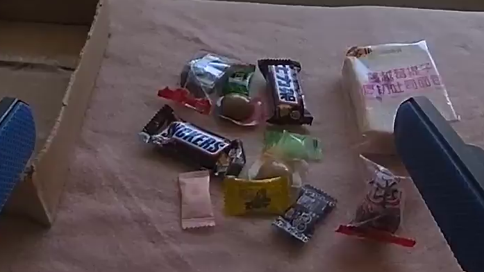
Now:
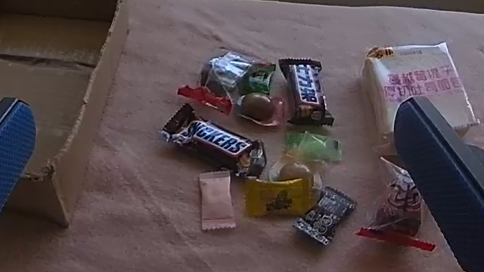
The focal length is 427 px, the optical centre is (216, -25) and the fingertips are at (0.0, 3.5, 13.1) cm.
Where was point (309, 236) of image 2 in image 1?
[289, 233]
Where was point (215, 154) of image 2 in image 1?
[194, 154]
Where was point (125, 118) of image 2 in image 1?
[107, 120]
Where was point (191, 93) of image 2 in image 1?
[170, 94]
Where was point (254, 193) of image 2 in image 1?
[233, 192]
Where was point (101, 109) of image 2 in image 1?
[83, 112]
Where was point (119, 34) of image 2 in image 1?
[99, 38]
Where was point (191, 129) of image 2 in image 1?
[170, 130]
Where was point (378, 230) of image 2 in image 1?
[357, 227]
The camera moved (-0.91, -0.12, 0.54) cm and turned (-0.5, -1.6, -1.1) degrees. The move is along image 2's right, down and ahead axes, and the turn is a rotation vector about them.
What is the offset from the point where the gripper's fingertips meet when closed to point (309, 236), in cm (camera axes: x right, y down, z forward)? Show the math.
Match in image 1: (289, 233)
Lens distortion: too large to triangulate
Depth by eye ≈ 23.4 cm
Right of the camera ≈ 6.1 cm
Down from the camera ≈ 16.9 cm
Offset = (right, down, depth) - fingertips = (6.1, 16.9, 23.4) - (0.0, 3.5, 13.1) = (6.1, 13.4, 10.3) cm
Between the fingers? no
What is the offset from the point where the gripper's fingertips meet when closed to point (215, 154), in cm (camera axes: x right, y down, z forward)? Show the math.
Match in image 1: (194, 154)
Lens distortion: too large to triangulate
Depth by eye ≈ 29.0 cm
Right of the camera ≈ -0.1 cm
Down from the camera ≈ 13.0 cm
Offset = (right, down, depth) - fingertips = (-0.1, 13.0, 29.0) - (0.0, 3.5, 13.1) = (-0.1, 9.5, 15.9) cm
Between the fingers? no
